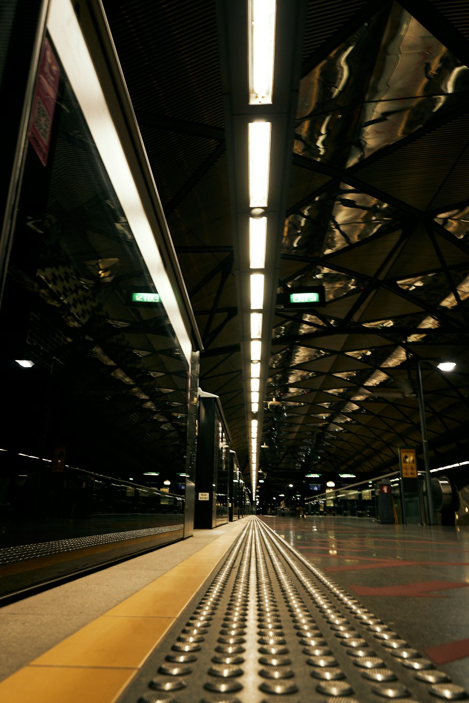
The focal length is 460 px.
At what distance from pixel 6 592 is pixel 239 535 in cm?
744

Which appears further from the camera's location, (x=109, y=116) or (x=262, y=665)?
(x=109, y=116)

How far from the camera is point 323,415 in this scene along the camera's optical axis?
37.2m

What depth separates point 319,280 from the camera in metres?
15.8

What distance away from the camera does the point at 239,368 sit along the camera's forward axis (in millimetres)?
24484

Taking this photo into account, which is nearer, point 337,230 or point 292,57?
point 292,57

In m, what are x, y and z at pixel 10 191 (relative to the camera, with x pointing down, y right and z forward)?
(-0.57, -0.81, 1.66)

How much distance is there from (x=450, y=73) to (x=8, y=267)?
9382 millimetres

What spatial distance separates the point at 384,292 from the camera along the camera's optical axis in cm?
1714

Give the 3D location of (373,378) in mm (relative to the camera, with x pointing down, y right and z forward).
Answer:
(1610, 8300, 27625)

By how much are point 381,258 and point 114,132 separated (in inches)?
492

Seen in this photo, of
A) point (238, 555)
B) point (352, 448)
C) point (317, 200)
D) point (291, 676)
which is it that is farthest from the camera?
point (352, 448)

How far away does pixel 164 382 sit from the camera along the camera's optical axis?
616 cm

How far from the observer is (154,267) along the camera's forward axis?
541 centimetres

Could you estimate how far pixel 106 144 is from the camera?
11.2ft

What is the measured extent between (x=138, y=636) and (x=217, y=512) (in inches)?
631

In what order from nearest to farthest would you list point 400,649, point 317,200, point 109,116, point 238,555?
point 400,649 → point 109,116 → point 238,555 → point 317,200

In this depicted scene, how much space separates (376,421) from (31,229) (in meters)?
38.6

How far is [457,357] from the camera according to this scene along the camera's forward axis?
2412 cm

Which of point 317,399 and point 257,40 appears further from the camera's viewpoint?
point 317,399

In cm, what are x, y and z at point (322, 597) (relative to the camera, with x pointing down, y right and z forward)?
(133, 48, 251)

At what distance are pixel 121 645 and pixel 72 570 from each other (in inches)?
65.8

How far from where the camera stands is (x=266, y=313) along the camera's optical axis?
13227mm
